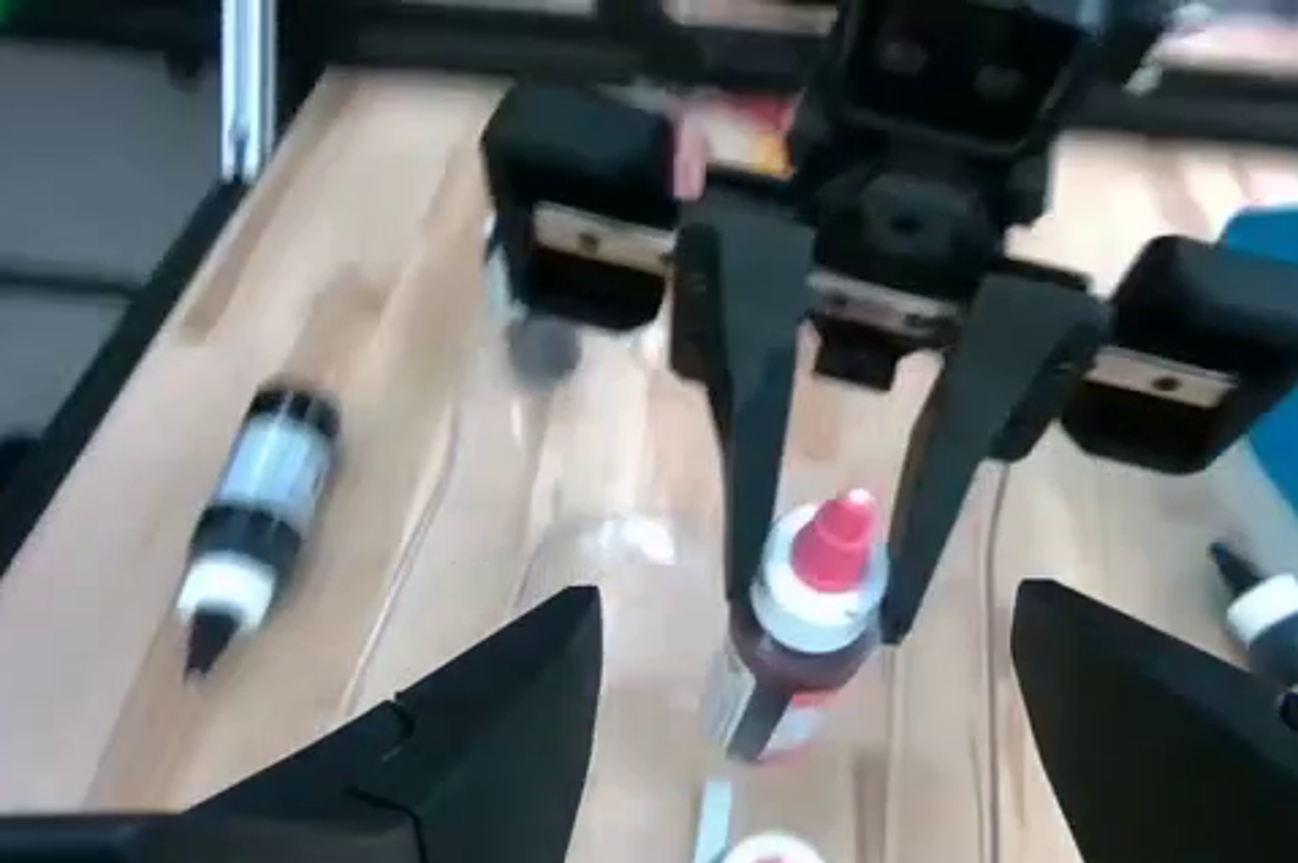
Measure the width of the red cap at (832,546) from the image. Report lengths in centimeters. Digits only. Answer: 1.4
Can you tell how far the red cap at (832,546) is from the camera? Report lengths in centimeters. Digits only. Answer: 16.1
